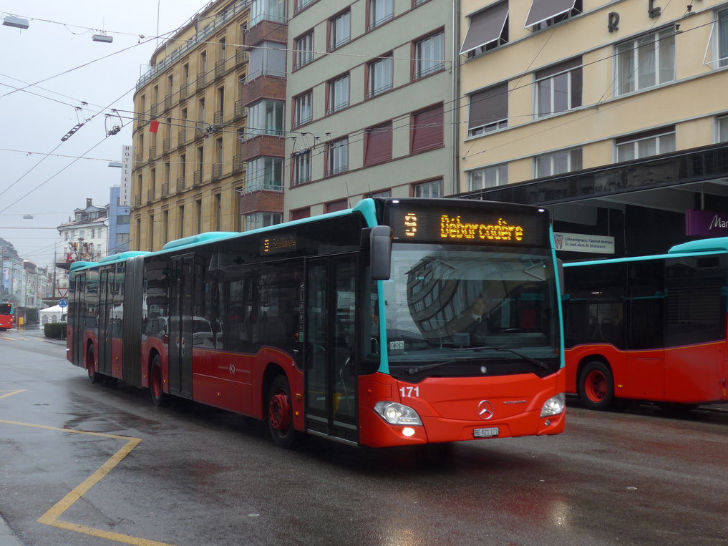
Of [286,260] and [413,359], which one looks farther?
[286,260]

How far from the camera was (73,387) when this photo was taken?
1925 cm

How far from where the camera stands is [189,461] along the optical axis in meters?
9.55

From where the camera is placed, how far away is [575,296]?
17.0 meters

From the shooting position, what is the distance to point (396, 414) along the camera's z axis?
326 inches

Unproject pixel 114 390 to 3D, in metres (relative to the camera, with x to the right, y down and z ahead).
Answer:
(-5.42, 2.55, 18.86)

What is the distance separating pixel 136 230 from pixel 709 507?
187 ft

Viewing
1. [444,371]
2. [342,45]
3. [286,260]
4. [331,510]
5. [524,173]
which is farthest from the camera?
[342,45]

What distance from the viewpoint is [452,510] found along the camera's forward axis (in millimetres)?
7124

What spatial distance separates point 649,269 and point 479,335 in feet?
25.6

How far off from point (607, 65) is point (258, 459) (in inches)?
698

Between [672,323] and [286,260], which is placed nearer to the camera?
[286,260]

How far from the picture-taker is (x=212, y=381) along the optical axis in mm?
12583

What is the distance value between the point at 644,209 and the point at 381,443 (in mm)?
17801

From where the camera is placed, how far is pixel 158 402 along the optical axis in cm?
1542

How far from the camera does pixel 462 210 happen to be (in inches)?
351

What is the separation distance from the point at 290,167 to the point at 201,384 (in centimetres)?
2728

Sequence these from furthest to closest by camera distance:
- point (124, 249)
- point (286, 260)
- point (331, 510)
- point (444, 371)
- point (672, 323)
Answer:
point (124, 249) → point (672, 323) → point (286, 260) → point (444, 371) → point (331, 510)

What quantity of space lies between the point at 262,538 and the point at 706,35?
1885 cm

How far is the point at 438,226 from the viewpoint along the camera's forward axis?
28.6 ft

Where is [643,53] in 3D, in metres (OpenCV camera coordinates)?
(7.30, -5.74, 22.76)

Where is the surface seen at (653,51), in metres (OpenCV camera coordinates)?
(7.45, -5.69, 22.42)

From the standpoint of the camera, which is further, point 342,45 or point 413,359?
point 342,45
